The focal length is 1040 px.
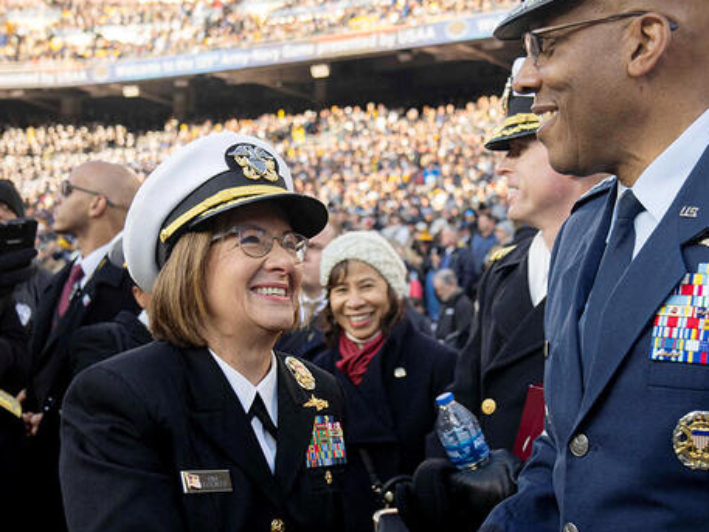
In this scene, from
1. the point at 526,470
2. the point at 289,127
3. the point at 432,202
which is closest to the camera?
the point at 526,470

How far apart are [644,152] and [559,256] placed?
504 millimetres

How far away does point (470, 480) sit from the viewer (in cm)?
228

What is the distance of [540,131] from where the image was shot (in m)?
1.92

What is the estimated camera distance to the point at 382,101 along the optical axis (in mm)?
34072

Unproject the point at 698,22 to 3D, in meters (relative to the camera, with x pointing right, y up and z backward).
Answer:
(0.60, 0.42, -1.78)

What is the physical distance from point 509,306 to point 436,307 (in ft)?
34.4

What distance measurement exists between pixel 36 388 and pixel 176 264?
2404 millimetres

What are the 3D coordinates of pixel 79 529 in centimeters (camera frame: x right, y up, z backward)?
(-56, -54, -217)

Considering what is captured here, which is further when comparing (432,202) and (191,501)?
(432,202)

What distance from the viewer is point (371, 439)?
269 cm

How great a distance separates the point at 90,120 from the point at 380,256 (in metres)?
36.9

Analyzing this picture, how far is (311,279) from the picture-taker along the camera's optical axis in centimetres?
603

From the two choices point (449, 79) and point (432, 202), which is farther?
point (449, 79)

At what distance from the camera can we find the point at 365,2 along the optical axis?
3342 cm

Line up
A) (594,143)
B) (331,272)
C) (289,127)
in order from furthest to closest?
(289,127) > (331,272) > (594,143)

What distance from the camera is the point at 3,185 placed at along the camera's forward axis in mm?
7685

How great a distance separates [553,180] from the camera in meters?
3.33

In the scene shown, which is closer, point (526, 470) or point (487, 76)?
point (526, 470)

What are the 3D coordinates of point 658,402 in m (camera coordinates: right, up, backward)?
(0.48, -0.21, -1.59)

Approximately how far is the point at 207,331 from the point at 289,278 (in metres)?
0.23

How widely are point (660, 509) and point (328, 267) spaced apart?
10.3 feet

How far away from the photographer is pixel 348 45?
30595 millimetres
